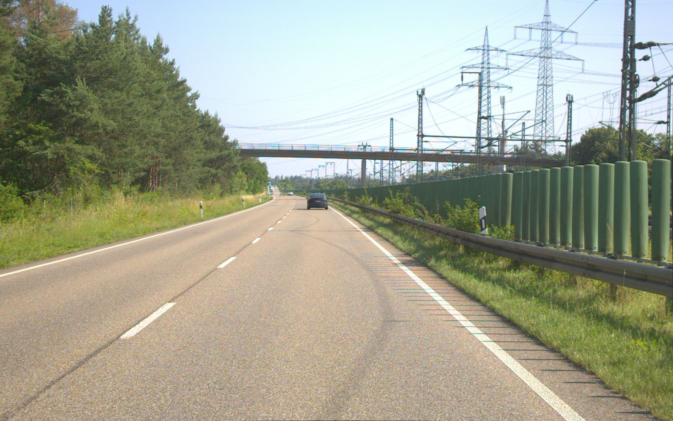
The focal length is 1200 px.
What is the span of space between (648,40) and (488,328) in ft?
121

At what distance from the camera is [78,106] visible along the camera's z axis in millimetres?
59094

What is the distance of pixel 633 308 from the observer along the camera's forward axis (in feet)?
49.1

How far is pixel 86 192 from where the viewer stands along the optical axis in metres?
54.5

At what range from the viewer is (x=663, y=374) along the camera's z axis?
966 centimetres

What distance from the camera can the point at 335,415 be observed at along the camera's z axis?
8257 mm

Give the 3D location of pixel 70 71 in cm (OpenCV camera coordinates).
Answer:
(-1408, -712, 6410)

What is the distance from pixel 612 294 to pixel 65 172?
157 feet

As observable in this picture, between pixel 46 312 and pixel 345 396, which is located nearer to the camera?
pixel 345 396

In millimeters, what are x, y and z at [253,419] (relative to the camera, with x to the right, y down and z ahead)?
(-543, 1424, 8071)

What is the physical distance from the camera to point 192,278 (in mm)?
21085

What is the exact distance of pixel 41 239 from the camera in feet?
111

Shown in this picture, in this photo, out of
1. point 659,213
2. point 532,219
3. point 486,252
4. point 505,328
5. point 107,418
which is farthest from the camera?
point 486,252

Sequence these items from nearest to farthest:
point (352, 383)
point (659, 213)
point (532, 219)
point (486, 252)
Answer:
point (352, 383) < point (659, 213) < point (532, 219) < point (486, 252)

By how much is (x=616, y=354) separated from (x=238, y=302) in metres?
6.82

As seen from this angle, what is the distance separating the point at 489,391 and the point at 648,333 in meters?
3.39

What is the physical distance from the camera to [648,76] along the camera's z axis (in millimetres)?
47751

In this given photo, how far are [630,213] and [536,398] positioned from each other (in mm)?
6946

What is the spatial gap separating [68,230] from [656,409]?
3241 centimetres

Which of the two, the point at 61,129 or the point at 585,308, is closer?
the point at 585,308

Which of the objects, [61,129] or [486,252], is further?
[61,129]

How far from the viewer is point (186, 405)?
28.5 feet

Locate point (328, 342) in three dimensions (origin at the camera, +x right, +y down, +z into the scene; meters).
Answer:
(-0.05, 1.38, 12.20)
